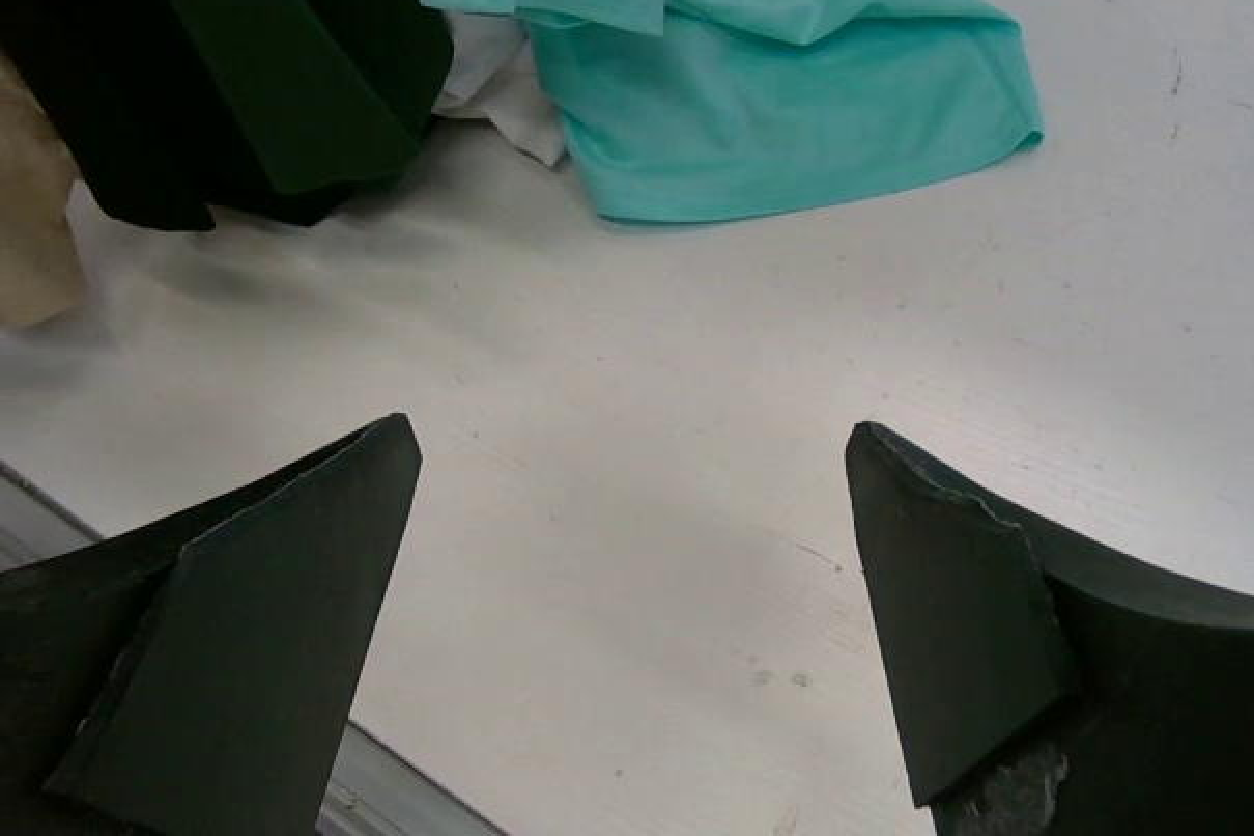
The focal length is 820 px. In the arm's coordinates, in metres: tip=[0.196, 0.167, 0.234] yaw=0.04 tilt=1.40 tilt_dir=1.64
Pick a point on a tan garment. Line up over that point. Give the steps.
Tan garment: at (44, 285)
Where the gripper would land: (745, 645)
Gap right in the image ≈ -0.353 m
Gap up in the image ≈ 0.176 m
Image right, in the arm's axes = (cos(yaw), sin(yaw)) = (cos(0.04), sin(0.04)) = (0.999, 0.040)
Image up, in the arm's axes = (-sin(yaw), cos(yaw)) = (-0.040, 0.999)
Move = gap right × image right + gap up × image up = -0.353 × (0.999, 0.040) + 0.176 × (-0.040, 0.999) = (-0.360, 0.162) m
Target = tip + move = (0.196, 0.167) + (-0.360, 0.162) = (-0.164, 0.329) m
Length of the move = √((-0.360)² + 0.162²) = 0.395 m
Lined up to begin with (within 0.02 m)? 0.395 ≥ 0.02, so no
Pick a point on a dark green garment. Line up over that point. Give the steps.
Dark green garment: at (218, 28)
Where the gripper would land: (745, 645)
Gap right in the image ≈ -0.191 m
Gap up in the image ≈ 0.219 m
Image right, in the arm's axes = (cos(yaw), sin(yaw)) = (cos(0.04), sin(0.04)) = (0.999, 0.040)
Image up, in the arm's axes = (-sin(yaw), cos(yaw)) = (-0.040, 0.999)
Move = gap right × image right + gap up × image up = -0.191 × (0.999, 0.040) + 0.219 × (-0.040, 0.999) = (-0.200, 0.211) m
Target = tip + move = (0.196, 0.167) + (-0.200, 0.211) = (-0.004, 0.378) m
Length of the move = √((-0.200)² + 0.211²) = 0.291 m
Lined up to begin with (within 0.02 m)? 0.291 ≥ 0.02, so no
